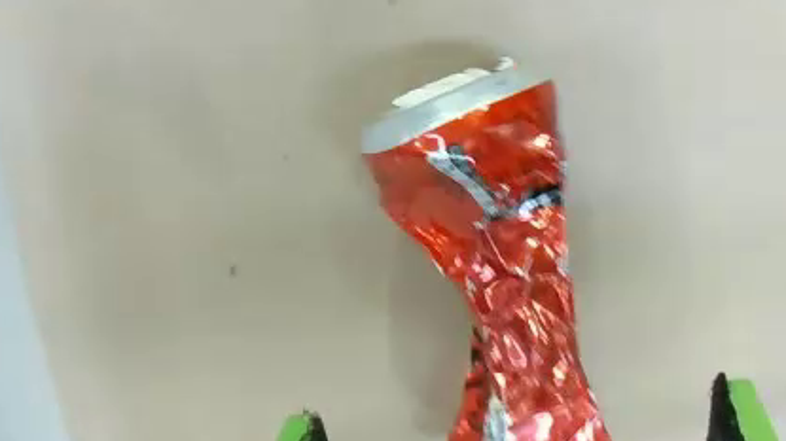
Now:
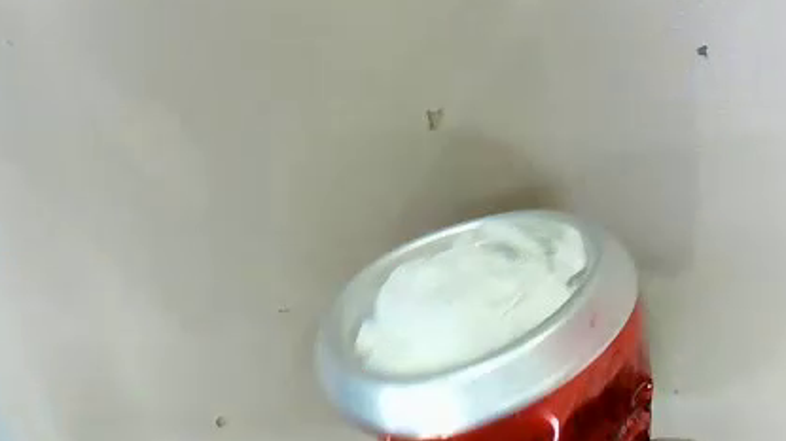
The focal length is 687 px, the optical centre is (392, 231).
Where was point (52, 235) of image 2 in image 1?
[108, 114]
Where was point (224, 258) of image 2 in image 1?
[245, 116]
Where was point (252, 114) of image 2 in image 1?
[270, 3]
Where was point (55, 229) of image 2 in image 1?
[112, 109]
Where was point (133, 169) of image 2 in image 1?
[180, 52]
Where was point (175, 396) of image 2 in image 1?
[197, 250]
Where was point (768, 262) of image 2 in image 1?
[639, 91]
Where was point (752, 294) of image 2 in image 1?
[633, 118]
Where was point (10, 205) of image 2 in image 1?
[76, 93]
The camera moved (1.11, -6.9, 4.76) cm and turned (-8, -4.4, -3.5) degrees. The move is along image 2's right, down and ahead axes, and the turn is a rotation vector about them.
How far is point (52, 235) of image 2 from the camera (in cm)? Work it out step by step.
In image 1: (108, 114)
Lens distortion: too large to triangulate
Estimated depth ~ 14.8 cm
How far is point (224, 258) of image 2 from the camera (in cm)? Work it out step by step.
In image 1: (245, 116)
Lens distortion: small
Corrected for the turn = (245, 116) rotated by (8, 4.4, 3.5) degrees = (306, 9)
Disparity in y = 9 - 258 = -249 px
Pixels from centre = 9 - 231 = -222 px
Depth = (focal length * move down - pixels from centre * move ahead) / disparity = (687 * (-6.9) - (-222) * 4.76) / (-249) = (-4740.3 - (-1056.72)) / (-249) = -3683.58 / (-249) = 14.8 cm
